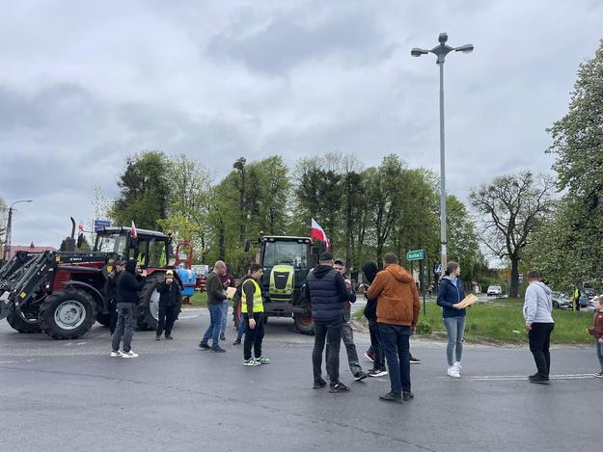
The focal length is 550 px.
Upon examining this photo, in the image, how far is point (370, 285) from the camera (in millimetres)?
7984

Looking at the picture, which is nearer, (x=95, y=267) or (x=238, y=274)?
(x=95, y=267)

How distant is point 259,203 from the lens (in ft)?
168

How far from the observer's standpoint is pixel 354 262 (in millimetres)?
52946

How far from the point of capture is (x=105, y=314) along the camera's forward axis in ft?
49.2

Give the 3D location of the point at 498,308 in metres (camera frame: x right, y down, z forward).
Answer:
(8.78, 3.70, 24.72)

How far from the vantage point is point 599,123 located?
81.3 ft

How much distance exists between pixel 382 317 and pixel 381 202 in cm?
4654

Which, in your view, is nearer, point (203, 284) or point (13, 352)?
point (13, 352)

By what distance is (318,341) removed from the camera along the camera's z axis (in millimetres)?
7820

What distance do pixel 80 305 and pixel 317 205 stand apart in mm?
39546

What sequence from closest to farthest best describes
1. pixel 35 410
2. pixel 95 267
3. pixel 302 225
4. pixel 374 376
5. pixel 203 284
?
1. pixel 35 410
2. pixel 374 376
3. pixel 95 267
4. pixel 203 284
5. pixel 302 225

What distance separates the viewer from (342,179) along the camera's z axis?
174 ft

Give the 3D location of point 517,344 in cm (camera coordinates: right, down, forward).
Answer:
(574, 315, 1474)

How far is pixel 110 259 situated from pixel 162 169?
39.9 metres

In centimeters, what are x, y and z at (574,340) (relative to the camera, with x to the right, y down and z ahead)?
(777, 327, 1581)

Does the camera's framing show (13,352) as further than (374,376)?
Yes

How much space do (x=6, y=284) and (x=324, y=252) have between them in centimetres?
952

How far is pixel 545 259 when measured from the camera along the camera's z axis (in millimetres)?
25618

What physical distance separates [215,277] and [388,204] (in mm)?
43650

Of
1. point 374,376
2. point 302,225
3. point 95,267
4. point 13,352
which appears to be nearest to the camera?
point 374,376

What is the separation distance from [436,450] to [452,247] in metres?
59.4

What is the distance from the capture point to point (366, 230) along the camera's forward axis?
53.7 m
